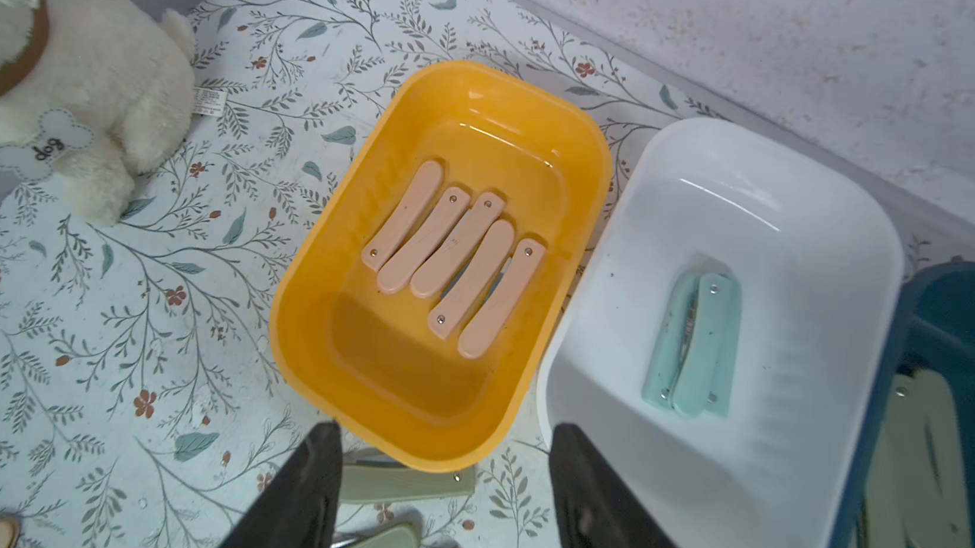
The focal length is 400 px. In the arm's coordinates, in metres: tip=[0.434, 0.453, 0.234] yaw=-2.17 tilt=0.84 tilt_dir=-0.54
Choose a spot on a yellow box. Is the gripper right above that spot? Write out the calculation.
Yellow box: at (424, 403)
Spot straight below the gripper: (463, 411)
Gap right in the image ≈ -0.029 m
Gap up in the image ≈ 0.005 m
Image right, in the arm's axes = (cos(yaw), sin(yaw)) = (cos(-2.17), sin(-2.17)) = (-0.564, -0.826)
Image up, in the arm's axes = (-sin(yaw), cos(yaw)) = (0.826, -0.564)
Move = gap right * image right + gap up * image up = -0.029 * (-0.564, -0.826) + 0.005 * (0.826, -0.564) = (0.020, 0.021) m
New position = tip + move = (0.434, 0.453) + (0.020, 0.021) = (0.454, 0.474) m
Length of the move = sqrt(0.020^2 + 0.021^2) = 0.029 m
Lined up (within 0.02 m)? 0.029 >= 0.02, so no
